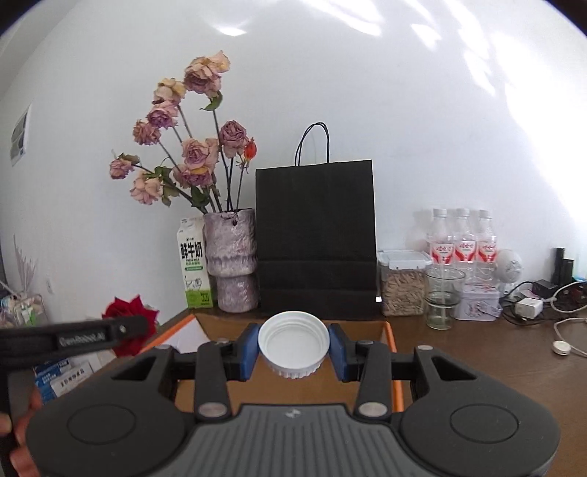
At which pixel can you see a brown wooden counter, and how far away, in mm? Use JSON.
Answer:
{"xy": [477, 352], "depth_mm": 371}

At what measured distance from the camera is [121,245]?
84.0 cm

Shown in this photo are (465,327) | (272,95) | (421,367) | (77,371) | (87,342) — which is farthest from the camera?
(77,371)

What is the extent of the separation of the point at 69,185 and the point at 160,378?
130.3cm

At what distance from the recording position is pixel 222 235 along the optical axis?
0.592 metres

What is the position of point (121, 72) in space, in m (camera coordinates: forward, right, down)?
(0.684, -0.659, -0.734)

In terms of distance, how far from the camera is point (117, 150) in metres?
0.758

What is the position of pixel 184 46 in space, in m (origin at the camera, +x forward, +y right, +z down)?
(0.614, -0.352, -0.702)

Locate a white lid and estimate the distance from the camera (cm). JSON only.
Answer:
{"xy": [293, 339], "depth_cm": 12.0}

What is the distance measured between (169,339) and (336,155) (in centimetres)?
52.7

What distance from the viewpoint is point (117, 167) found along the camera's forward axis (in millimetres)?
530

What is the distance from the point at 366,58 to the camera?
0.523 metres

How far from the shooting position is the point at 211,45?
59.8cm

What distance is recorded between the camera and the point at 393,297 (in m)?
0.545

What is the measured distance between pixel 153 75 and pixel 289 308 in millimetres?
873

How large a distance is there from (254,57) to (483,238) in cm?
75.1

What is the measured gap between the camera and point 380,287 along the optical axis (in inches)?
22.33

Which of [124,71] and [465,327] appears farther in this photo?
[124,71]

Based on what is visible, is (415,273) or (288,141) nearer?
(415,273)

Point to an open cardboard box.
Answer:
[389,337]
